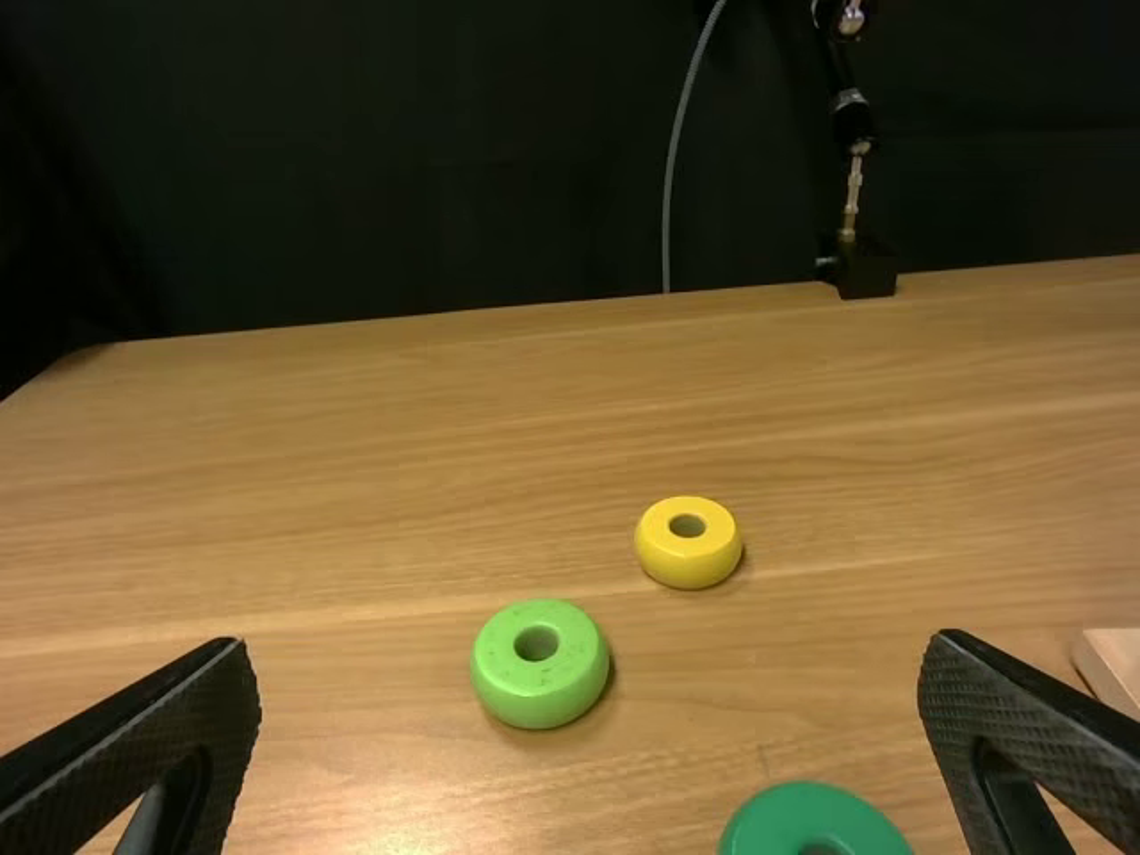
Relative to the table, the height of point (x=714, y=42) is 18.9 cm.
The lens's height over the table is 22.6 cm.
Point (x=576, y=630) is 2.0 cm above the table.
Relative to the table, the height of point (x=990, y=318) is 0.0 cm.
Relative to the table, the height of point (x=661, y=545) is 1.9 cm.
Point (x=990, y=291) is 0.0 cm above the table.
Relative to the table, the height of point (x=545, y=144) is 11.4 cm.
